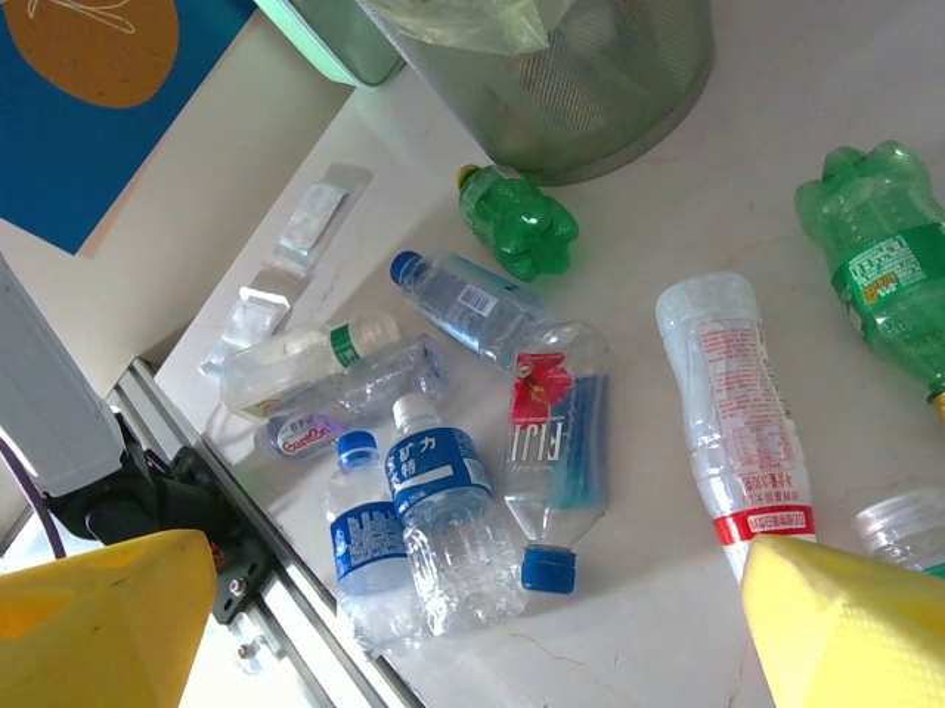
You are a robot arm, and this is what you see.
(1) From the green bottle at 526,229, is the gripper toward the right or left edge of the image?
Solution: Left
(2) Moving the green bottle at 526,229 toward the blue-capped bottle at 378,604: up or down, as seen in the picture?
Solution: Down
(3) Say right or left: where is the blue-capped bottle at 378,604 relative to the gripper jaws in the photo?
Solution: Left
